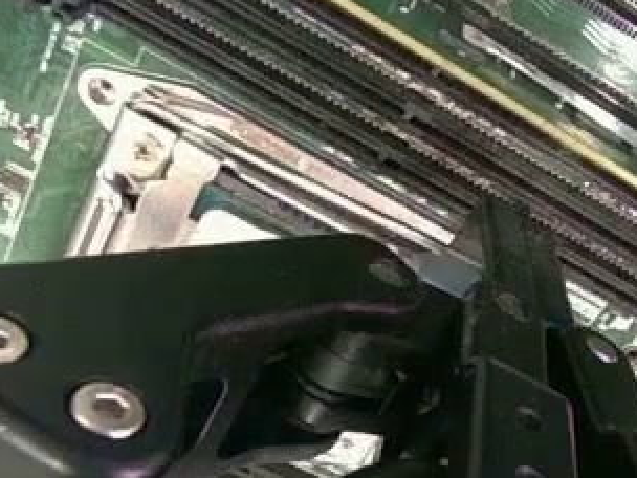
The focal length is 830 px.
[request] What distance is the spot at <589, 151> from the camera at?
1. 8 centimetres 2. 30 centimetres 3. 4 centimetres 4. 15 centimetres
[reply] 4. 15 centimetres
[request] How far does the camera sit from the spot at <428, 346>?
1. 6 centimetres 2. 12 centimetres
[reply] 2. 12 centimetres
[request] which one is more distant the spot at <472, 458> or the spot at <273, 156>
1. the spot at <273, 156> 2. the spot at <472, 458>
[reply] 1. the spot at <273, 156>
[request] Looking at this photo, what's the depth of the spot at <621, 181>?
1. 16 centimetres 2. 8 centimetres 3. 4 centimetres 4. 2 centimetres
[reply] 1. 16 centimetres
[request] What distance separates the spot at <589, 151> from the spot at <428, 346>?
1. 2 centimetres 2. 3 centimetres 3. 6 centimetres 4. 4 centimetres
[reply] 3. 6 centimetres
[request] From the camera, how far is the spot at <269, 439>?
1. 5 centimetres 2. 2 centimetres 3. 11 centimetres 4. 24 centimetres
[reply] 3. 11 centimetres
[request] I want to know how far the spot at <522, 296> is from the camera.
1. 13 centimetres 2. 9 centimetres 3. 4 centimetres 4. 6 centimetres
[reply] 1. 13 centimetres
